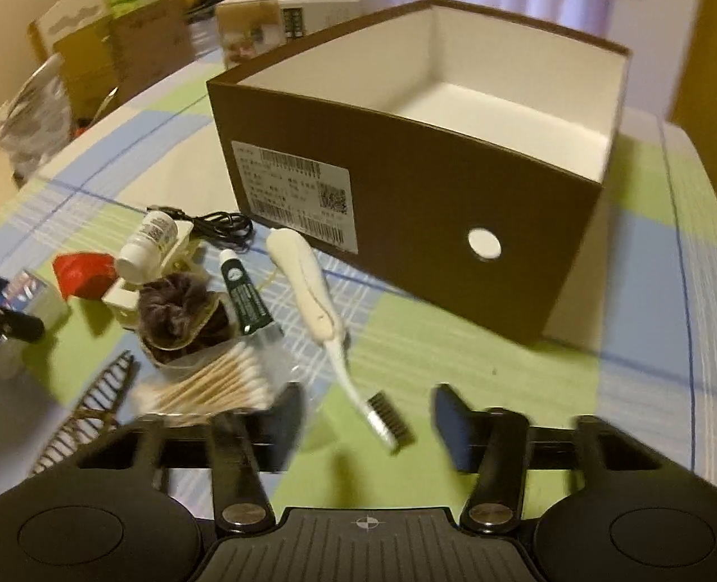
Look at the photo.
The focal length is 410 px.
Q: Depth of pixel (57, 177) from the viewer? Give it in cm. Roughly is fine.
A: 40 centimetres
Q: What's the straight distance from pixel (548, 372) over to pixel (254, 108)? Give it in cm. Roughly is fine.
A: 24 centimetres
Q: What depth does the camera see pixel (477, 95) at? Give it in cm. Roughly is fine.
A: 47 centimetres
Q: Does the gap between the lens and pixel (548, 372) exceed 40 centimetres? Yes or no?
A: no
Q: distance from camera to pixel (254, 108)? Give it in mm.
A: 233 millimetres
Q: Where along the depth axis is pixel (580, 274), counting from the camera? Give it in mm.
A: 276 millimetres
